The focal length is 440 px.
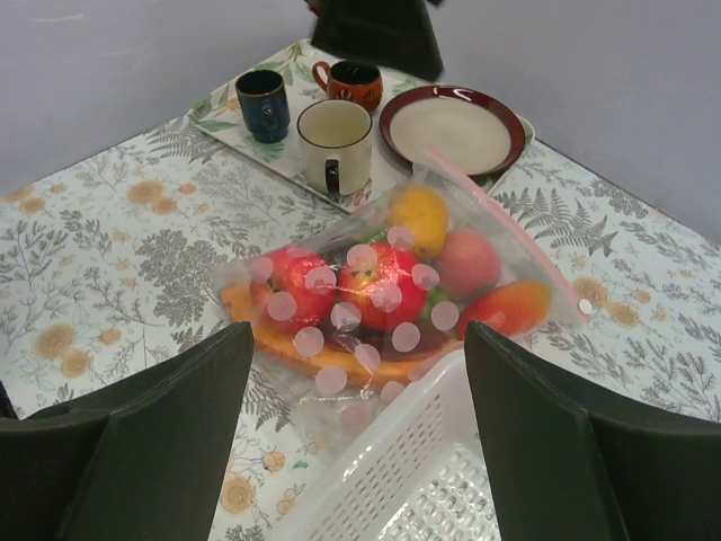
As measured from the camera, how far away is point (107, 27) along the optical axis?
59.3 cm

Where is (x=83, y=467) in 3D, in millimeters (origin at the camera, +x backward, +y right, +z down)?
(-61, -38, 27)

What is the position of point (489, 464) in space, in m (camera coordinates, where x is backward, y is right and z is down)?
(-0.122, 0.036, 0.052)

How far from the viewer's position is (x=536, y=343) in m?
0.455

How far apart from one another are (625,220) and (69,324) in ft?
2.173

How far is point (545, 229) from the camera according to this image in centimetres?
54.6

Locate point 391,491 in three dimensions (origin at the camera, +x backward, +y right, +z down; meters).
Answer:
(-0.347, 0.024, 0.170)

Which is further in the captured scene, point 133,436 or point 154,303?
point 154,303

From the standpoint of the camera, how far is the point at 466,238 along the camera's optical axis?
446 mm

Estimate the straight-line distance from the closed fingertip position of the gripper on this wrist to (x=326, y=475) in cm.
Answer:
17.4

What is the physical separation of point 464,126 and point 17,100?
60.8 cm

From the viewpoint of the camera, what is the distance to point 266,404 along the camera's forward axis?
41.6 centimetres

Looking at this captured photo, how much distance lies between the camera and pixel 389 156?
0.611 meters

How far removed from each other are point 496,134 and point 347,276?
0.373m

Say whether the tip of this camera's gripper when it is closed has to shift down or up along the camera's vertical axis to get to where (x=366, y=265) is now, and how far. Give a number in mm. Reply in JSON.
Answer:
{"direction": "up", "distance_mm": 28}

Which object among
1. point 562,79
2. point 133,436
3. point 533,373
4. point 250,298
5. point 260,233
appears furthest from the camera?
point 562,79

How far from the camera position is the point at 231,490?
373mm

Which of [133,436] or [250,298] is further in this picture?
[250,298]

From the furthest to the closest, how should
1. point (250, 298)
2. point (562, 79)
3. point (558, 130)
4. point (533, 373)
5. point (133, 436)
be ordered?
point (558, 130) > point (562, 79) > point (250, 298) > point (533, 373) > point (133, 436)

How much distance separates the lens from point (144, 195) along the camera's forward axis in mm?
576

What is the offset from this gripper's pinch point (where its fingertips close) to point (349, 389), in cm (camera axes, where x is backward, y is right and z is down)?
(-23.1, -0.8, 7.9)

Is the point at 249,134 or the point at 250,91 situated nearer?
the point at 250,91

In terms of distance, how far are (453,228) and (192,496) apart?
0.391 metres

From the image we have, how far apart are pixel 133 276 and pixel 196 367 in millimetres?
457

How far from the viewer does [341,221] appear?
527 mm

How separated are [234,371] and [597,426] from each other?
98 mm

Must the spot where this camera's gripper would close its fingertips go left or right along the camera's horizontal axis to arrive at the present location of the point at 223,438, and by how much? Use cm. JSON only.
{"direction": "left", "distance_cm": 3.6}
